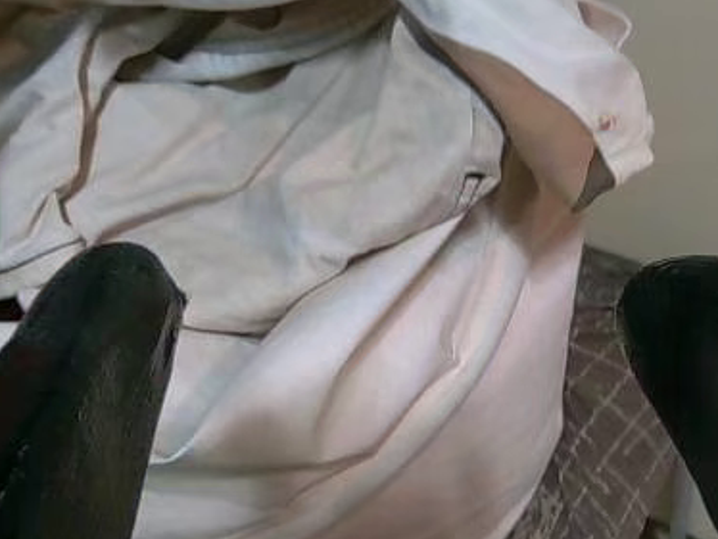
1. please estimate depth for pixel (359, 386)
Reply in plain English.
Pixel (359, 386) appears at a camera distance of 287 millimeters.
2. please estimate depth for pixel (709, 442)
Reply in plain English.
Pixel (709, 442) appears at a camera distance of 89 millimeters.
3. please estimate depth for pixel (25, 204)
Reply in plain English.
Pixel (25, 204) appears at a camera distance of 321 millimeters.
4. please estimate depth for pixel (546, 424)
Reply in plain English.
Pixel (546, 424) appears at a camera distance of 408 millimeters.
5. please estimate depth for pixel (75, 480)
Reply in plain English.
Pixel (75, 480) appears at a camera distance of 69 millimeters.
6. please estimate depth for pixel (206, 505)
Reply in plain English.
Pixel (206, 505) appears at a camera distance of 281 millimeters.
